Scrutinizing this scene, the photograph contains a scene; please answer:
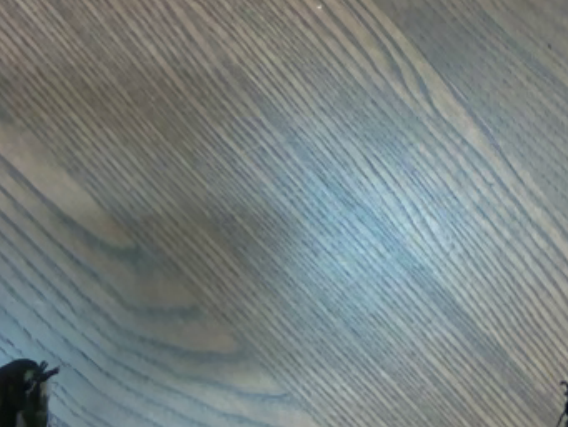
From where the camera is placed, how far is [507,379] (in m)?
0.27

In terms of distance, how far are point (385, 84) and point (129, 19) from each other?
0.405ft

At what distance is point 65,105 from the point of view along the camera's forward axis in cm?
24.7

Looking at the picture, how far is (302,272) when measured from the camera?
0.855ft

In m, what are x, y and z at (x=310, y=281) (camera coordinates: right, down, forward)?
(0.013, 0.032, 0.261)

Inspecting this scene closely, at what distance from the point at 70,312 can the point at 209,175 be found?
0.09 metres

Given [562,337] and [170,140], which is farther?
[562,337]

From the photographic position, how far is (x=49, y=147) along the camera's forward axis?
0.25 metres

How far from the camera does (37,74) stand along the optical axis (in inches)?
9.67

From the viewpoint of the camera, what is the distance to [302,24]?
0.26m

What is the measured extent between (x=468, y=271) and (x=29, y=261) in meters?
0.21

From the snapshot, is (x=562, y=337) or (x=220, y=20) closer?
(x=220, y=20)

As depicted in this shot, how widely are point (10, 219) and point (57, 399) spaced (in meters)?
0.08

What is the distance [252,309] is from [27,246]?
0.10 meters

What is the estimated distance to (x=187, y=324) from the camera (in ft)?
0.84

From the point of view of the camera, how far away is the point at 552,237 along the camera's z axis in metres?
0.27

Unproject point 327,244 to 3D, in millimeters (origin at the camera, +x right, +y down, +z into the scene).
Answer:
(21, 15, 261)

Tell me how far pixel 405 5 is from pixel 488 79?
0.06 metres

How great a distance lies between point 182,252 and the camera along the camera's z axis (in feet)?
0.84

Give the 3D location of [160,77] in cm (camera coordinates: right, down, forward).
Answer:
(-5.6, -6.2, 25.1)
